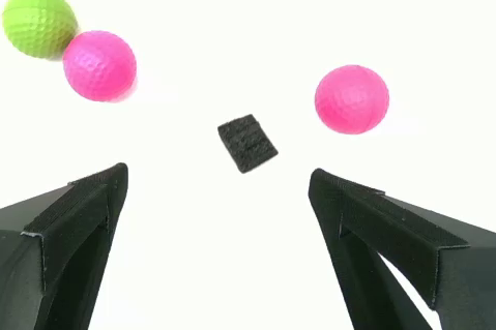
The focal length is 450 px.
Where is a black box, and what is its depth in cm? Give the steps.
Pixel: (249, 144)
Edges: (234, 120), (260, 164)
Apparent size = √((260 - 234)² + (164 - 120)²) = 51 px
Real size ≈ 3.0 cm
Depth = focal length × real size / apparent size = 450 × 3.0 / 51 = 26.5 cm
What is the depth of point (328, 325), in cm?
27.4
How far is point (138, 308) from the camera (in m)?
0.27
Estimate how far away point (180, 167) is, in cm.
27.4
